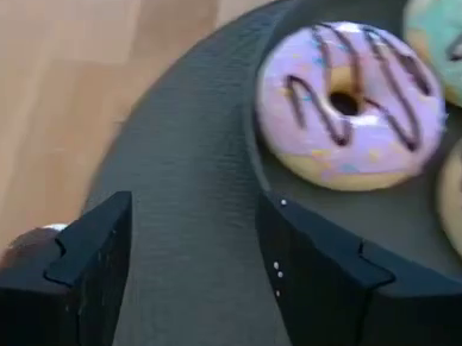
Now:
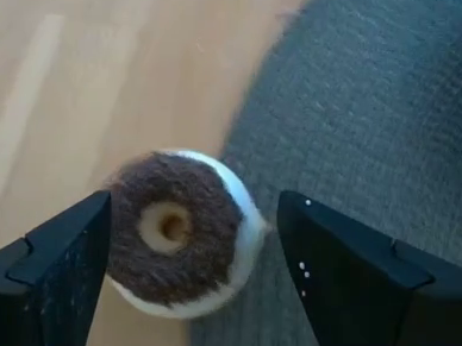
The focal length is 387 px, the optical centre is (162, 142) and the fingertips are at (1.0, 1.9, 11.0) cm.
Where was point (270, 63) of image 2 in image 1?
[110, 155]
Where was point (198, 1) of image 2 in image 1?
[61, 116]
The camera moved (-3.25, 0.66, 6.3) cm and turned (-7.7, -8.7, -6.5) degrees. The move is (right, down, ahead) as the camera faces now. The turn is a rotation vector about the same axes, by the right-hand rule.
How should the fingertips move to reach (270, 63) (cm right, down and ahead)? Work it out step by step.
Match in image 1: (110, 155)
Lens distortion: small
With the camera's turn undone = (110, 155) rotated by (7.7, 8.7, 6.5) degrees = (171, 100)
Disparity in x = 171 - 270 = -99 px
Pixels from centre = 171 - 162 = 9 px
Depth = (focal length * move right - pixels from centre * move ahead) / disparity = (387 * (-3.25) - 9 * 6.3) / (-99) = (-1257.75 - 56.7) / (-99) = -1314.45 / (-99) = 13.3 cm
Right of the camera = (x - centre x) * depth / focal length = (270 - 162) * 13.3 / 387 = 3.7 cm
Down from the camera = (y - centre y) * depth / focal length = (63 - 142) * 13.3 / 387 = -2.7 cm
Offset = (right, down, depth) - fingertips = (3.7, -2.7, 13.3) - (1.0, 1.9, 11.0) = (2.7, -4.6, 2.3) cm
Would closing now pinch that exact spot? no
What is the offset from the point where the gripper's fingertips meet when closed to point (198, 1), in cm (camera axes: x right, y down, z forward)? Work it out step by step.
Match in image 1: (61, 116)
Lens distortion: small
With the camera's turn undone = (61, 116) rotated by (7.7, 8.7, 6.5) degrees = (127, 56)
Disparity in x = 127 - 198 = -71 px
Pixels from centre = 127 - 162 = -35 px
Depth = (focal length * move right - pixels from centre * move ahead) / disparity = (387 * (-3.25) - (-35) * 6.3) / (-71) = (-1257.75 - (-220.5)) / (-71) = -1037.25 / (-71) = 14.6 cm
Right of the camera = (x - centre x) * depth / focal length = (198 - 162) * 14.6 / 387 = 1.4 cm
Down from the camera = (y - centre y) * depth / focal length = (1 - 142) * 14.6 / 387 = -5.3 cm
Offset = (right, down, depth) - fingertips = (1.4, -5.3, 14.6) - (1.0, 1.9, 11.0) = (0.4, -7.2, 3.6) cm
Would closing now pinch that exact spot? no
